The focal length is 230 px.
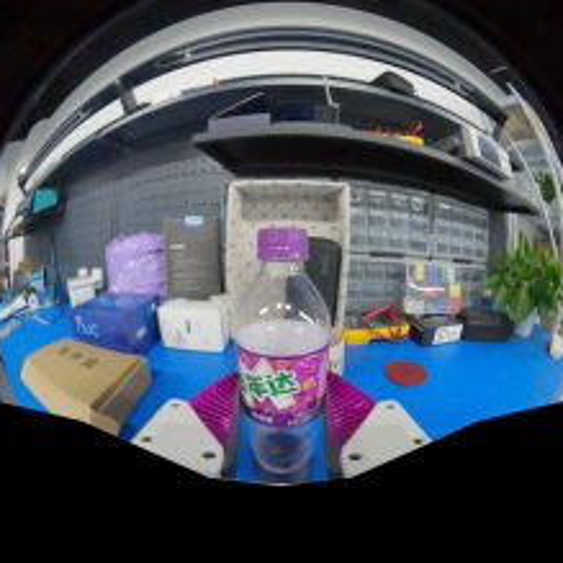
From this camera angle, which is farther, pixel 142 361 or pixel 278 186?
pixel 278 186

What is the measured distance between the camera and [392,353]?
16.66 inches

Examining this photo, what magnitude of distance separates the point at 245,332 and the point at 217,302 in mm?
396

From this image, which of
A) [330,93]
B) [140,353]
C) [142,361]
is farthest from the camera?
[330,93]

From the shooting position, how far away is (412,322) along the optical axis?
18.87 inches

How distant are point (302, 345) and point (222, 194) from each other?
0.61m

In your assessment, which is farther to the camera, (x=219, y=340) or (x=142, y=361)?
(x=219, y=340)

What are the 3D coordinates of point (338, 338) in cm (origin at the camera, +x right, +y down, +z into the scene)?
(9.0, 8.9, 34.2)

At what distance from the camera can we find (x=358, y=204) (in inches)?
20.11

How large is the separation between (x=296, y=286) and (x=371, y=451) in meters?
0.08

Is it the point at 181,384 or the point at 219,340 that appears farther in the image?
the point at 219,340

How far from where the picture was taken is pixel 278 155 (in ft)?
1.72

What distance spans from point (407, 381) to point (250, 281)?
41.1 cm

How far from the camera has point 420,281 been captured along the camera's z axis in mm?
490

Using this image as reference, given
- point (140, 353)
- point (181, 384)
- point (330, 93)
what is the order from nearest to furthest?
point (181, 384) → point (140, 353) → point (330, 93)

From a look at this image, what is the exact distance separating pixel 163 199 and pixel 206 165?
202 millimetres

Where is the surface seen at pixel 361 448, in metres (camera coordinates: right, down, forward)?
(0.031, 0.064, 0.064)

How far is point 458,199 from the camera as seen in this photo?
61.3 centimetres

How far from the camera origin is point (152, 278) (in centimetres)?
50.0

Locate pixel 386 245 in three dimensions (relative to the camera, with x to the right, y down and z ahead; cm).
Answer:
(27.0, -9.2, 52.7)

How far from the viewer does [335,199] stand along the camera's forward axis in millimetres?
484

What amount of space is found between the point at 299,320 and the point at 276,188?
0.41 m

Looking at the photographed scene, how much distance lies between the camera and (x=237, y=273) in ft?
1.67
